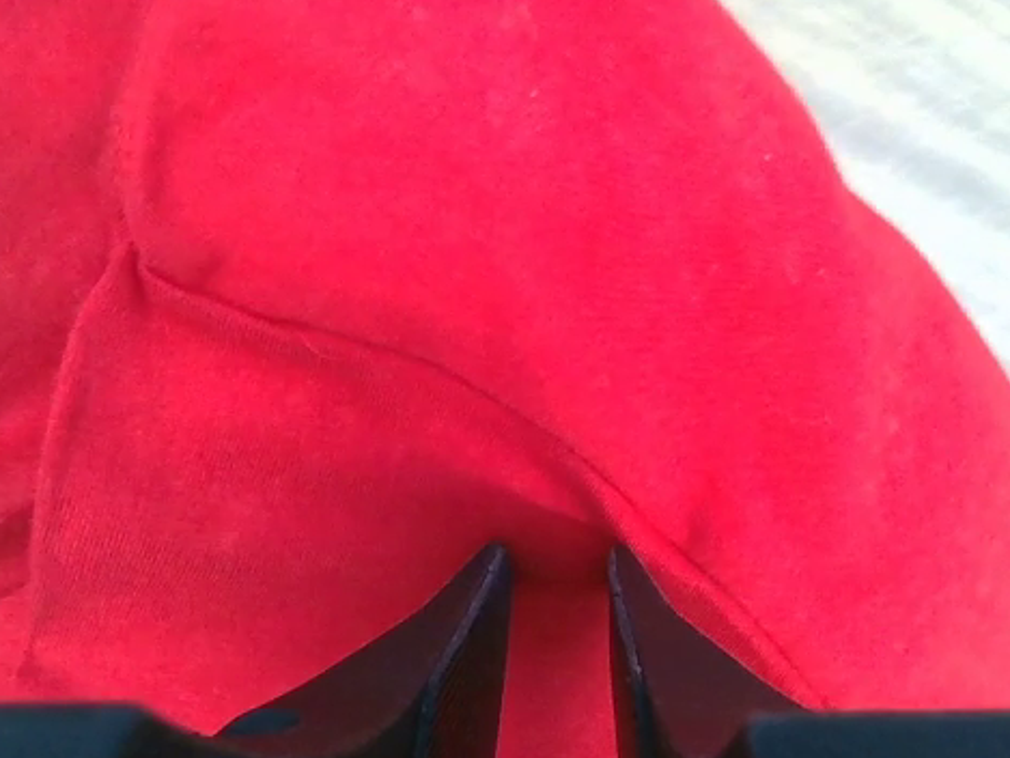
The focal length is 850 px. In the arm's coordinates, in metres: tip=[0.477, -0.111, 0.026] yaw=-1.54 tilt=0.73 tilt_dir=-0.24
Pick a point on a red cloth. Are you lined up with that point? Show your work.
Red cloth: pixel (332, 261)
Spot straight below the gripper: (543, 551)
Error right in the image ≈ -0.035 m
Error up in the image ≈ 0.053 m
Image right, in the arm's axes = (cos(yaw), sin(yaw)) = (cos(-1.54), sin(-1.54)) = (0.031, -1.000)
Image up, in the arm's axes = (-sin(yaw), cos(yaw)) = (1.000, 0.031)
Move = error right × image right + error up × image up = -0.035 × (0.031, -1.000) + 0.053 × (1.000, 0.031) = (0.052, 0.037) m
Goal = tip + move = (0.477, -0.111) + (0.052, 0.037) = (0.529, -0.074) m
Distance to move = √(0.052² + 0.037²) = 0.064 m
Lined up (within 0.02 m)? 0.064 ≥ 0.02, so no
